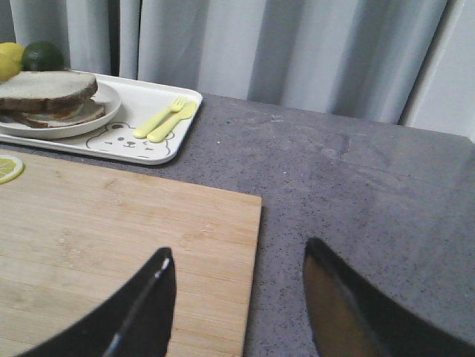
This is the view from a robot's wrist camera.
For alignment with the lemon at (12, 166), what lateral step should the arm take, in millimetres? I'd say 255 millimetres left.
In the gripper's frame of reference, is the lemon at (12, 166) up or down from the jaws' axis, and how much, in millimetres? Shift 71 millimetres down.
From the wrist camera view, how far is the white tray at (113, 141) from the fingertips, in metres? About 0.446 metres from the white tray at (113, 141).
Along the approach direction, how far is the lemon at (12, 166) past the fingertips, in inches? The lemon at (12, 166) is 11.3 inches ahead.
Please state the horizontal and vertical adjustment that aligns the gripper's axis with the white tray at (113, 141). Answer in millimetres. Go 179 millimetres left and 74 millimetres down.
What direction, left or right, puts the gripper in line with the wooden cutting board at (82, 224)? That's left.
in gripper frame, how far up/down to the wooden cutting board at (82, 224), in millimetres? Go 104 millimetres down.
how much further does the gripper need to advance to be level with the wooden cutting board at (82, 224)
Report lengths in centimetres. About 21.6 centimetres along the axis.
